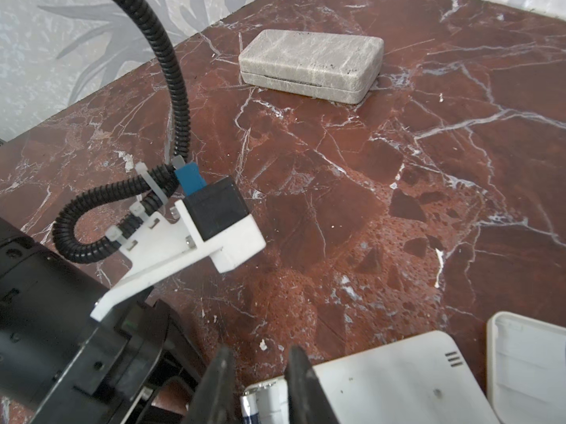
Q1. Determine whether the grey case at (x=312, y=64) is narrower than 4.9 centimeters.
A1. No.

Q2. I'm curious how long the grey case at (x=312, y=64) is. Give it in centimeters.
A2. 16.4 centimeters end to end.

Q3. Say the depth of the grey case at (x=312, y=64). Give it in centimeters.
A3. About 28.8 centimeters.

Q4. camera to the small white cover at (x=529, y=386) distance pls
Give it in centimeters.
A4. Roughly 14.2 centimeters from the viewpoint.

